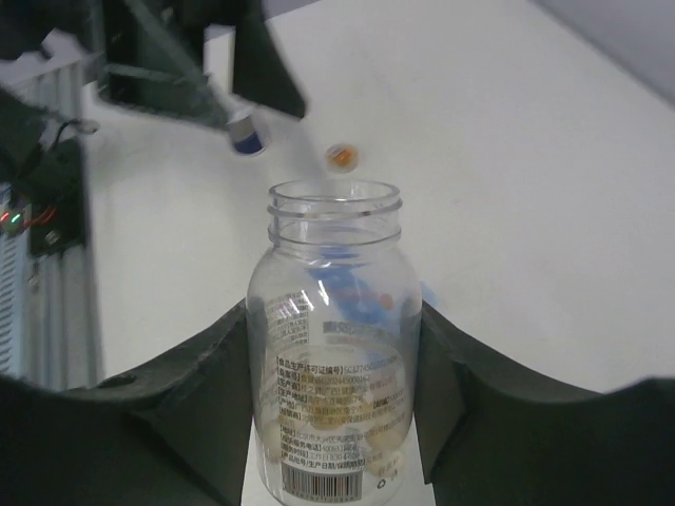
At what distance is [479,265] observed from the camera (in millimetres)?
414

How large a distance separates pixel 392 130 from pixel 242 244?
0.790ft

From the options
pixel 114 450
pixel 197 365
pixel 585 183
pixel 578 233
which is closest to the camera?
pixel 114 450

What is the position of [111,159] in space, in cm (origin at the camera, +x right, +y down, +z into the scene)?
(-32.3, -13.7, 57.7)

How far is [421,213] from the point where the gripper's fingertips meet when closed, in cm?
32.7

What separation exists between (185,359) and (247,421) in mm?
42

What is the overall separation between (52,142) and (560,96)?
711 millimetres

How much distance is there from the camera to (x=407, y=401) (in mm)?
118

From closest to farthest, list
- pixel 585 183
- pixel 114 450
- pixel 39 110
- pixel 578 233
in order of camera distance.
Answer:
pixel 114 450 → pixel 578 233 → pixel 585 183 → pixel 39 110

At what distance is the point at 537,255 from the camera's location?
411 mm

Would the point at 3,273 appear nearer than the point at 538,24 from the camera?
Yes

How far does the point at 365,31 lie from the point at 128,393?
70.3 centimetres

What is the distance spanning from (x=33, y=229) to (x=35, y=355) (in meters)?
0.177

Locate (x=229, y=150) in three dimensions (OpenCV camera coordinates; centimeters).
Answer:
(-14.8, -14.2, 55.1)

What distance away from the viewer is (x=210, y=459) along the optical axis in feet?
0.278

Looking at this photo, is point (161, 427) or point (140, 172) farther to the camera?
point (140, 172)

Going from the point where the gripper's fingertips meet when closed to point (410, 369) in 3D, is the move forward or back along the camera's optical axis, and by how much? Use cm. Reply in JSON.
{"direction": "back", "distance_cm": 3.3}

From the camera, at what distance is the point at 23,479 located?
40mm

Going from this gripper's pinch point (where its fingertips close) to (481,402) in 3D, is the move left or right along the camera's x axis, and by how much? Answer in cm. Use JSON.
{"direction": "right", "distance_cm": 2.6}

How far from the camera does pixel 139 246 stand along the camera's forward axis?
0.490 m

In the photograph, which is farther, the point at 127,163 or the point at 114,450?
the point at 127,163

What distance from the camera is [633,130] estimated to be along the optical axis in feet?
1.560

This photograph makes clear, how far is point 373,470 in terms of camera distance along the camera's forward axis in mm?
112

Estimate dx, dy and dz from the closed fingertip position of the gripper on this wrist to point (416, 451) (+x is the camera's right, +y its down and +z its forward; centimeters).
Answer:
(6.5, 14.5, 18.9)

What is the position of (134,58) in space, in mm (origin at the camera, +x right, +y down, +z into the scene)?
(-124, -120, 246)

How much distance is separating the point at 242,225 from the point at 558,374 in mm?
359

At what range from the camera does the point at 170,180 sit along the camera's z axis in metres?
0.538
